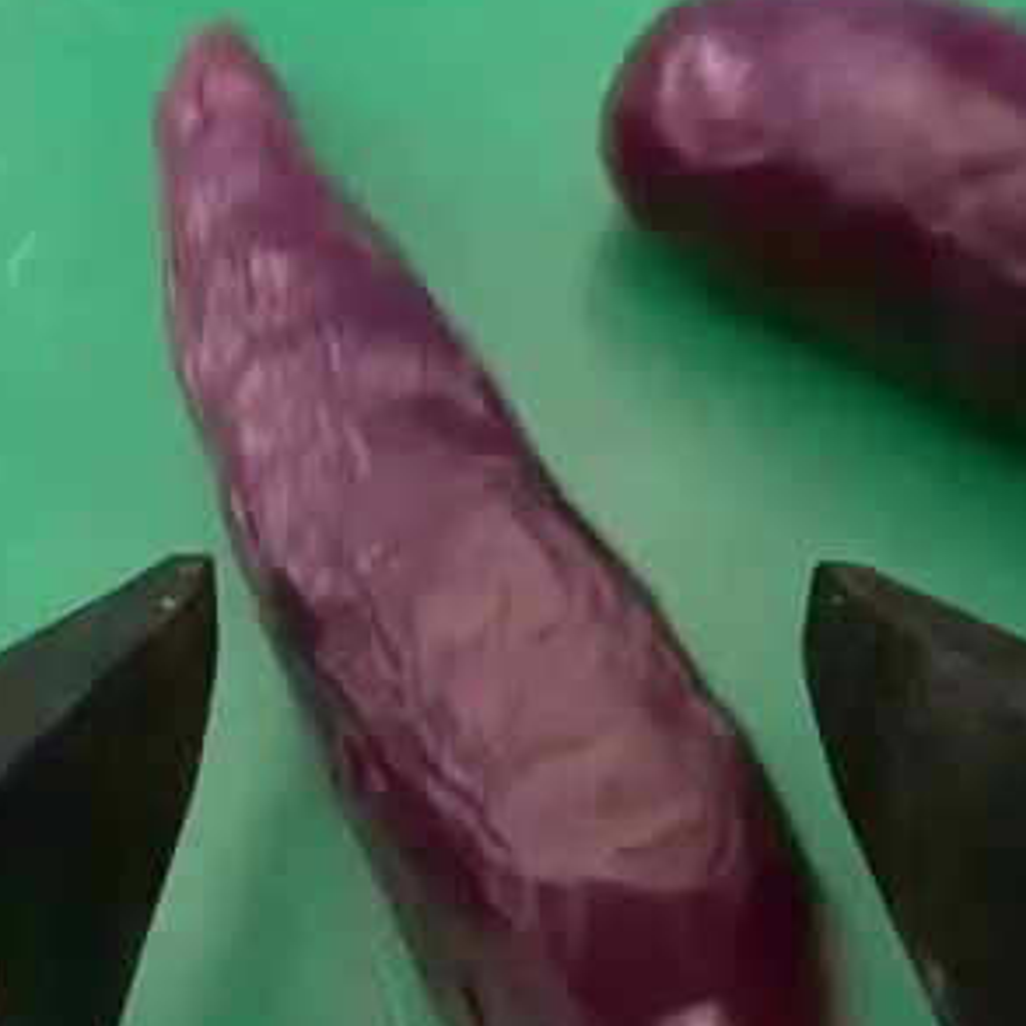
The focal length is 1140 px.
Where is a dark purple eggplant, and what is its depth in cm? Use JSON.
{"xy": [562, 803], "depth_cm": 8.9}
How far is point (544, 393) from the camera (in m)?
0.16
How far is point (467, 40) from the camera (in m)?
0.20
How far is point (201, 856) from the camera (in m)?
0.13
